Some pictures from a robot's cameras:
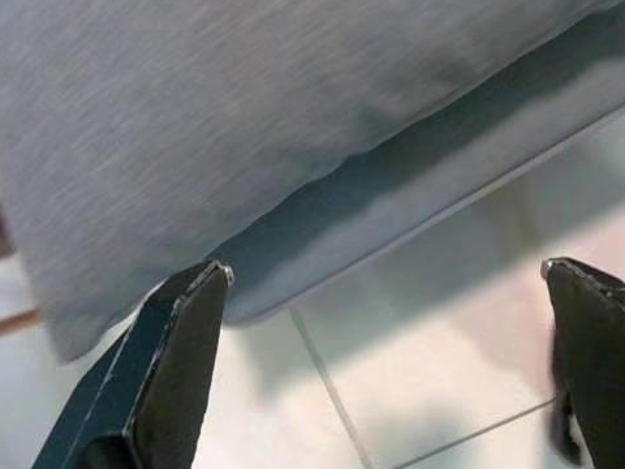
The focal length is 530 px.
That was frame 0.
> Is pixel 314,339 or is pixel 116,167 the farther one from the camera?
pixel 314,339
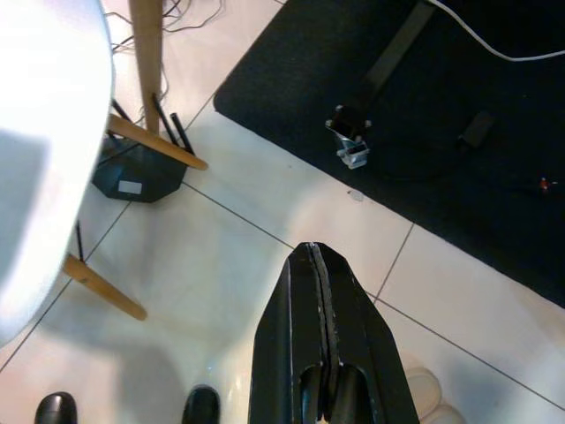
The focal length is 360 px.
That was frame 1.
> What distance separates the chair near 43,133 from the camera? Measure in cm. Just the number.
38.6
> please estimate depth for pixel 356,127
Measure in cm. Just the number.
80.3
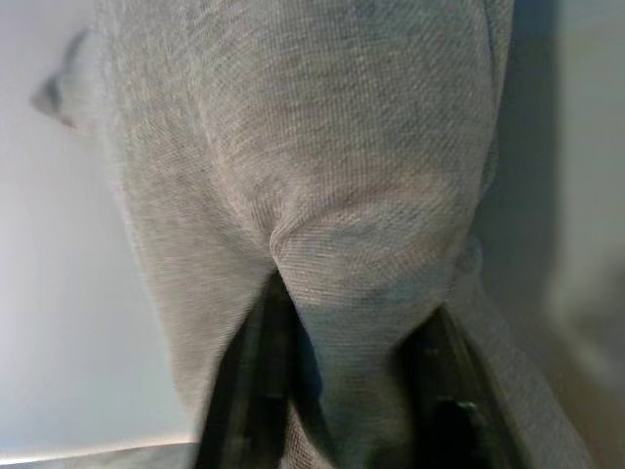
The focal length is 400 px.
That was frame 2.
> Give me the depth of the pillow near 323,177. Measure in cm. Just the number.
7.2
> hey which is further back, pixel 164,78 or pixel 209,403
pixel 164,78
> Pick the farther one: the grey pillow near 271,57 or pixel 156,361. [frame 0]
grey pillow near 271,57
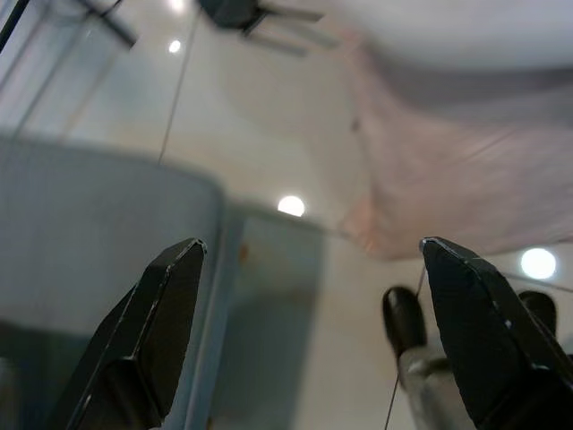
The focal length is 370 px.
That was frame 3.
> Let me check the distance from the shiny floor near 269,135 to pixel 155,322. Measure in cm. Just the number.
78.1
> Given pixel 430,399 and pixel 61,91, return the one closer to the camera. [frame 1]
pixel 61,91
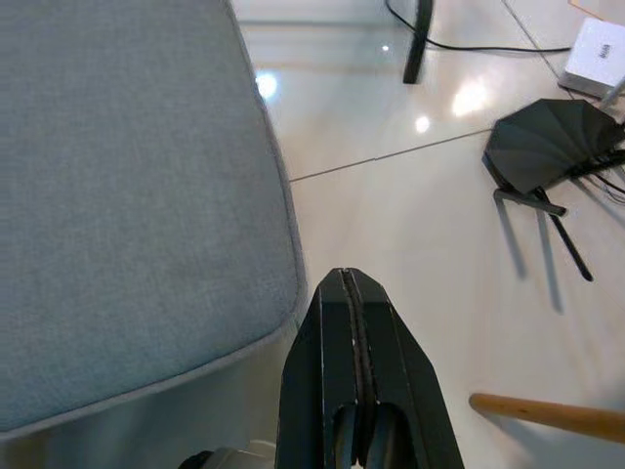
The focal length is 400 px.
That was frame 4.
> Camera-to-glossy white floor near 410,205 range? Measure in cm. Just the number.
64.2
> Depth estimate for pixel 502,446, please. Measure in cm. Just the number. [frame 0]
64.9
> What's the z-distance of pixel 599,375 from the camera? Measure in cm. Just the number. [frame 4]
54.3
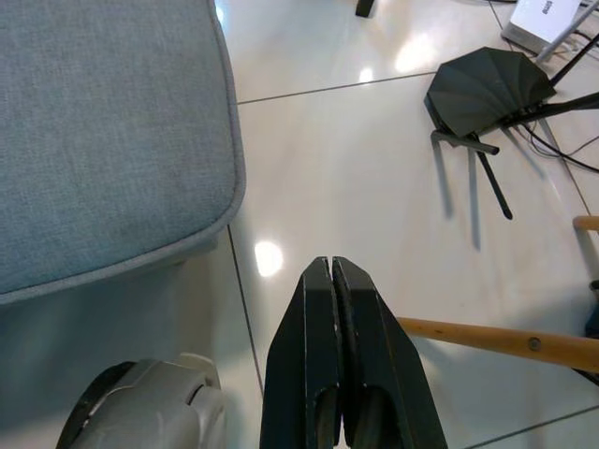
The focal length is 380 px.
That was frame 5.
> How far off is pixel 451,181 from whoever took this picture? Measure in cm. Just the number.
63.6
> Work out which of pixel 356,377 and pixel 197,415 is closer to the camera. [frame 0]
pixel 197,415
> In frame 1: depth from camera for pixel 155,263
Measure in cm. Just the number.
83.5
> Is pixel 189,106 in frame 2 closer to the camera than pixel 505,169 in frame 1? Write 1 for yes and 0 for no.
1
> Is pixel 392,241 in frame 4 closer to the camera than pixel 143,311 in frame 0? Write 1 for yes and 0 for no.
0
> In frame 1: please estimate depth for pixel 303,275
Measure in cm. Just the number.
8.8
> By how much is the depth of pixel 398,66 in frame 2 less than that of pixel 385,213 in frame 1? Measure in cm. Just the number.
80.7
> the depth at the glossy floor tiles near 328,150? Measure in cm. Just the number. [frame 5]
61.1
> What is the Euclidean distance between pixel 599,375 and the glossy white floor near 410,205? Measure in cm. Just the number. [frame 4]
34.9
